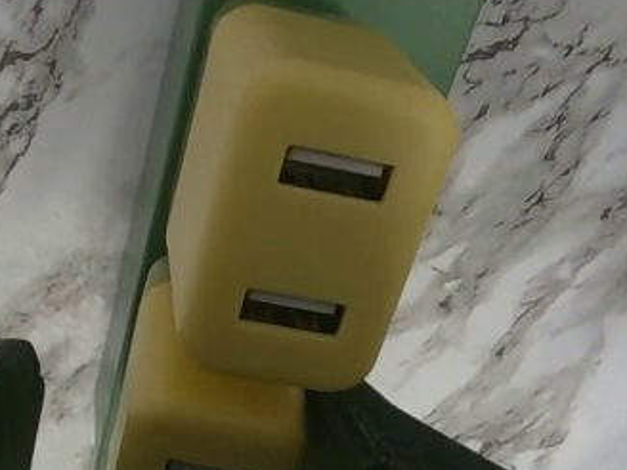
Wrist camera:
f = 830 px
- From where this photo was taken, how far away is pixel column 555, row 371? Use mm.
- 221 millimeters
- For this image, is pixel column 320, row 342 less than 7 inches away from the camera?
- yes
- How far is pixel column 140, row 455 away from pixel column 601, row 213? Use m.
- 0.131 meters
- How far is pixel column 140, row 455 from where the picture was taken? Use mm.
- 110 millimeters
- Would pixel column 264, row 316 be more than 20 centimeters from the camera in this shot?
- no
